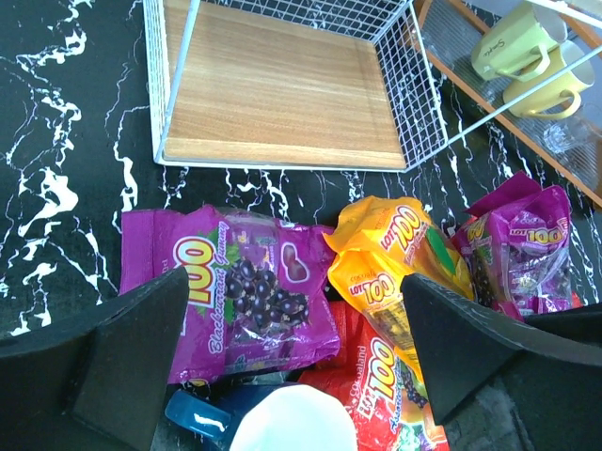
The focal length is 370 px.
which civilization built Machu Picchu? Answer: The Inca built Machu Picchu in the 15th century.
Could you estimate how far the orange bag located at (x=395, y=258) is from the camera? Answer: 12.4 inches.
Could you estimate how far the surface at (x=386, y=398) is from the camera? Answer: 12.0 inches.
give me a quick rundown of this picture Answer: A gripper hovers over purple, orange and red candy bags on a dark veined counter, with a white wire basket behind them and mugs on a rack at the upper right.
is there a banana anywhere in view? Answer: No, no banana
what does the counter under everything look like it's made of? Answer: Black marble or a marble-look surface
